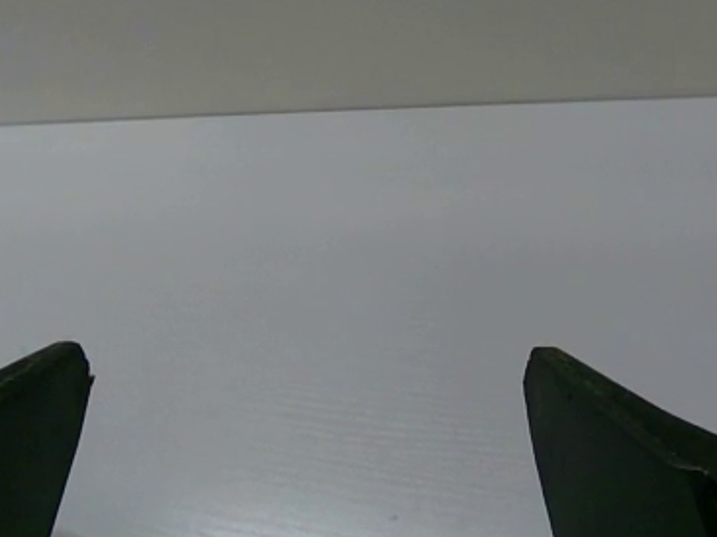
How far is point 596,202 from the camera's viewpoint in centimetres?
40.9

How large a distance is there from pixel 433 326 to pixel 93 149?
0.308 m

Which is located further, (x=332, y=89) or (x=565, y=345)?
(x=332, y=89)

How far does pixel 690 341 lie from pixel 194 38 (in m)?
0.314

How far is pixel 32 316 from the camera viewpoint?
0.529 metres

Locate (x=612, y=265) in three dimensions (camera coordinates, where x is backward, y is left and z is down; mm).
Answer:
(-394, -128, -2)

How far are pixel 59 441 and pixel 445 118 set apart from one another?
365 millimetres

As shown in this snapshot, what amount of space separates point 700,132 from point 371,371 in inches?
8.41

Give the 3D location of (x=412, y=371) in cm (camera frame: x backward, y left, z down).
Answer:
(-41.2, -2.8, 5.5)

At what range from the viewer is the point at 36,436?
12.4 cm

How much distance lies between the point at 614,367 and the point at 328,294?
0.162m

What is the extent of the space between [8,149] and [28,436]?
21.61 inches

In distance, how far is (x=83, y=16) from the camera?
0.445 metres

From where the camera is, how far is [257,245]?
0.480 metres

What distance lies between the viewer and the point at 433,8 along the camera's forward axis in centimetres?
38.2

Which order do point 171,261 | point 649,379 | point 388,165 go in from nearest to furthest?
point 649,379
point 388,165
point 171,261

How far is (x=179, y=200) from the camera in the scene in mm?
517

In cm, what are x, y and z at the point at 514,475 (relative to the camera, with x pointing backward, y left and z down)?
(-37.3, -7.5, 9.9)

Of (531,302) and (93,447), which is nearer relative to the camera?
(531,302)

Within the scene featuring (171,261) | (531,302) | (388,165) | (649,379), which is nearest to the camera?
(649,379)

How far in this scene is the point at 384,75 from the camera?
447 millimetres

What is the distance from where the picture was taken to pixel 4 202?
58.4 cm
